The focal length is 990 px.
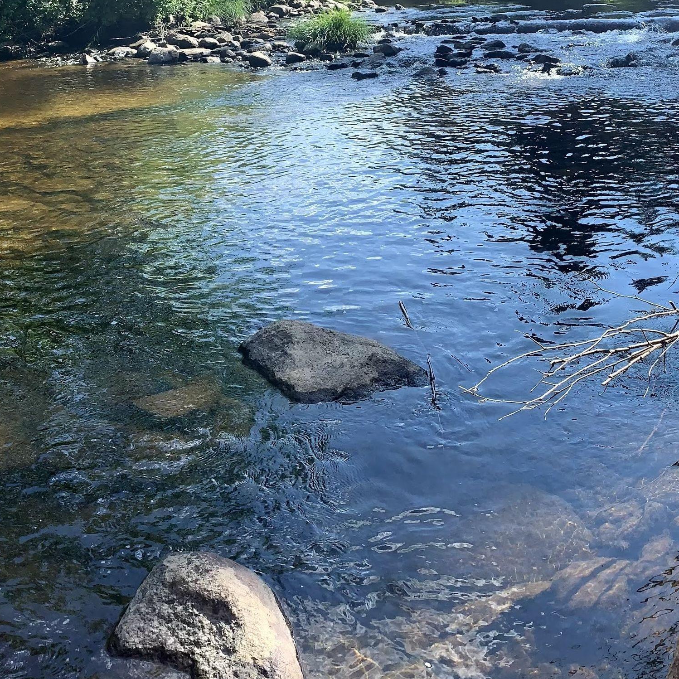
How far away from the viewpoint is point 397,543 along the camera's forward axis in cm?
534

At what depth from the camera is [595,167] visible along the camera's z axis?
1234 cm

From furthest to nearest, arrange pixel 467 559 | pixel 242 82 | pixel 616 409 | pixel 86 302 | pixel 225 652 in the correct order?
pixel 242 82 > pixel 86 302 > pixel 616 409 > pixel 467 559 > pixel 225 652

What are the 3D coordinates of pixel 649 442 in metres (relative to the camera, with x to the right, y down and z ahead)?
(1.89, 0.62, 6.14)

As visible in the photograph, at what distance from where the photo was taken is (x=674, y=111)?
15.3 meters

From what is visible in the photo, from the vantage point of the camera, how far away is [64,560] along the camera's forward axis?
204 inches

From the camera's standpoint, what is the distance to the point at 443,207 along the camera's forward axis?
1095cm

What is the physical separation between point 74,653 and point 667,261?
21.1ft

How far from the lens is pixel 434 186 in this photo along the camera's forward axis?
38.6 feet

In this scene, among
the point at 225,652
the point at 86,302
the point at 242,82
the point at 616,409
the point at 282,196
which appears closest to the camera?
the point at 225,652

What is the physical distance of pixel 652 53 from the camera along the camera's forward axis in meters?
20.8

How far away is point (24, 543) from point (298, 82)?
16.3 metres

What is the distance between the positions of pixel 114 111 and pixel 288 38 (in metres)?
10.6

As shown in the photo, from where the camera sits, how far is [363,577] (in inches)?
200

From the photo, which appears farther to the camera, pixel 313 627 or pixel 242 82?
pixel 242 82

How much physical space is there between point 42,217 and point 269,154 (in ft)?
12.6

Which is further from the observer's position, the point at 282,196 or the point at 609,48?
the point at 609,48

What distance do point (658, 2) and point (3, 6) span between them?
19.9 m

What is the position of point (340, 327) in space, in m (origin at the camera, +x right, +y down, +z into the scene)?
(0.01, -0.11, 7.81)

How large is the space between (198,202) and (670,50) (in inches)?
546

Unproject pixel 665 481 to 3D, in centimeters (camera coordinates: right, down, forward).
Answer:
(186, 79, 576)

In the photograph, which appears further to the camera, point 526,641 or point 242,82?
point 242,82

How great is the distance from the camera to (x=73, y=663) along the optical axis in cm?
446
